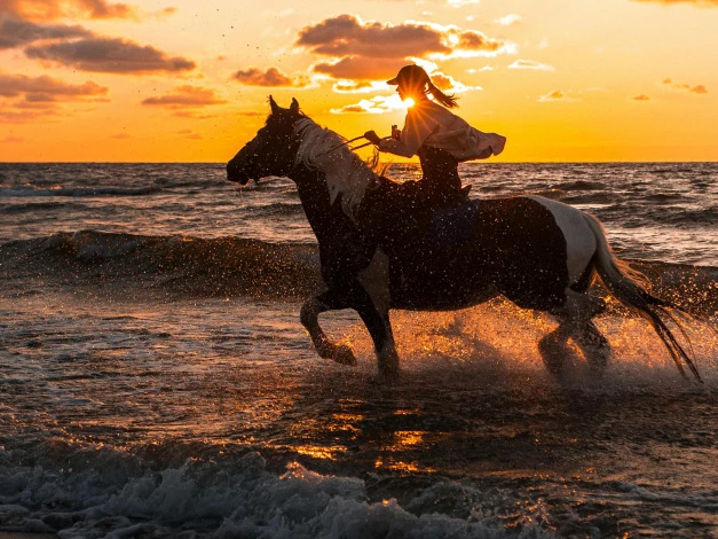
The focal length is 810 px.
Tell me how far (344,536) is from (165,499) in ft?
3.98

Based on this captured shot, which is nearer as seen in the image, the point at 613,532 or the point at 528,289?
the point at 613,532

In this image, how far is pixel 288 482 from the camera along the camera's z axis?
462 centimetres

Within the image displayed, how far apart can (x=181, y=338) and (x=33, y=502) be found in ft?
15.0

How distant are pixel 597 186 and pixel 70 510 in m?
35.9

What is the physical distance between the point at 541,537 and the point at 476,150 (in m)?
3.25

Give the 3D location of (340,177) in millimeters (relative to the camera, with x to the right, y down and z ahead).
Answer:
(-147, -747, 6594)

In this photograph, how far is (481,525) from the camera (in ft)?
13.2

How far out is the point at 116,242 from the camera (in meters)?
18.3

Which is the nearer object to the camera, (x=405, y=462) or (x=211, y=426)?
(x=405, y=462)

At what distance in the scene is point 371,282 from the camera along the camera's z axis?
21.8ft

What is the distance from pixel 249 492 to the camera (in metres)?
4.67

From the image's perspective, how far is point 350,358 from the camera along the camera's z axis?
6849mm

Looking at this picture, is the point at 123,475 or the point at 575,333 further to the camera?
the point at 575,333

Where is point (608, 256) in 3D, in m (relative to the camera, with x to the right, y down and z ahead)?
(2.03, -0.11, 6.52)

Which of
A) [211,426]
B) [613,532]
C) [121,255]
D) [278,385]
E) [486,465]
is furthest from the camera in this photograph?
[121,255]

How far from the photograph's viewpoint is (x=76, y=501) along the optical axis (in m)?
4.93

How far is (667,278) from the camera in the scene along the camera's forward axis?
1331cm

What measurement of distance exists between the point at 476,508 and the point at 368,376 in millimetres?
3122

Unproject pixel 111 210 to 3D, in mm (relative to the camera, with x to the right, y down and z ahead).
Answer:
(-9805, -2344, 32714)

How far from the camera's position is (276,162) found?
22.3 feet

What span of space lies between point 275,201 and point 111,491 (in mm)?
28201

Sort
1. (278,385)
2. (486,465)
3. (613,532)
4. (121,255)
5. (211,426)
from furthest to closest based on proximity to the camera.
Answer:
(121,255) > (278,385) > (211,426) > (486,465) > (613,532)
